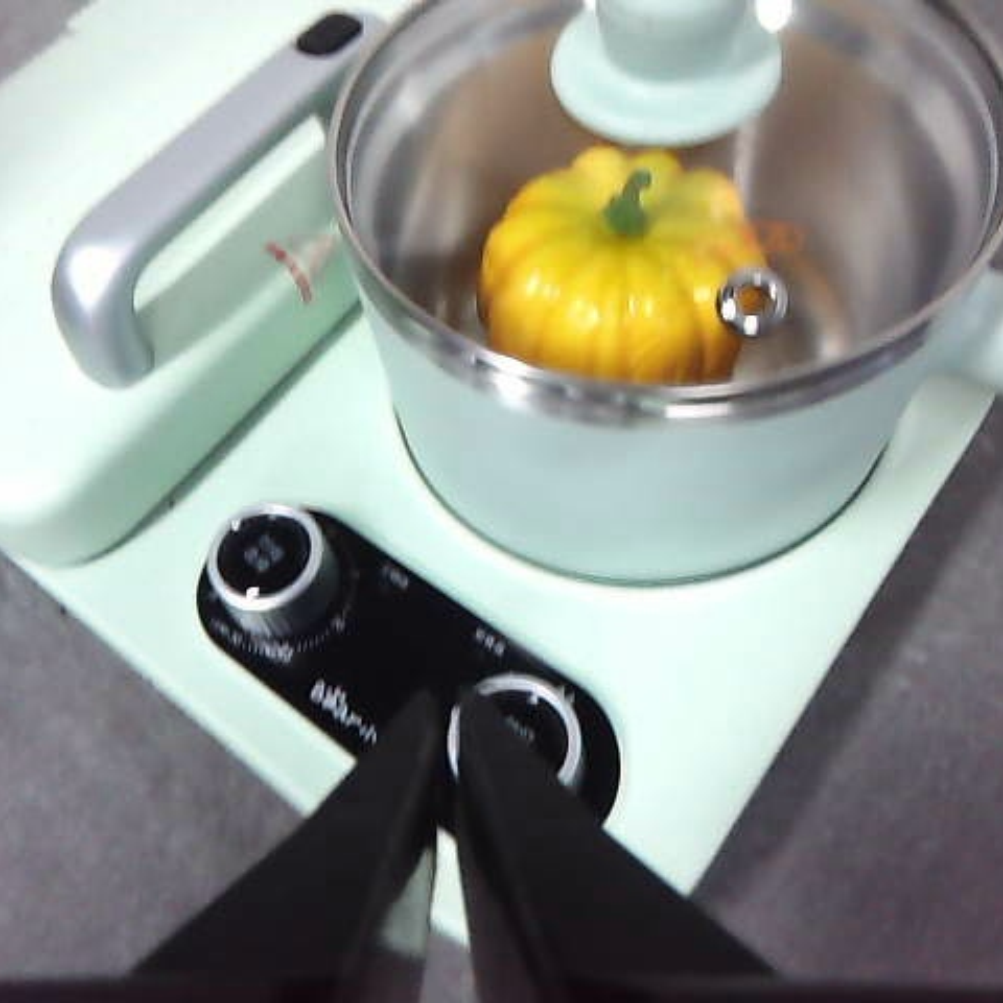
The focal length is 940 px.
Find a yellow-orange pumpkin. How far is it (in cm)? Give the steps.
Position in the image: (621, 264)
Opposite edges: (499, 219), (716, 302)
Size in pixels = √((716 - 499)² + (302 - 219)²) = 232 px
True size ≈ 6.6 cm
Depth = focal length · true size / size in pixels = 940 · 6.6 / 232 = 26.7 cm
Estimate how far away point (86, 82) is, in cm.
35.7
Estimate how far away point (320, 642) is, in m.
0.266
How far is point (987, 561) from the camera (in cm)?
31.6
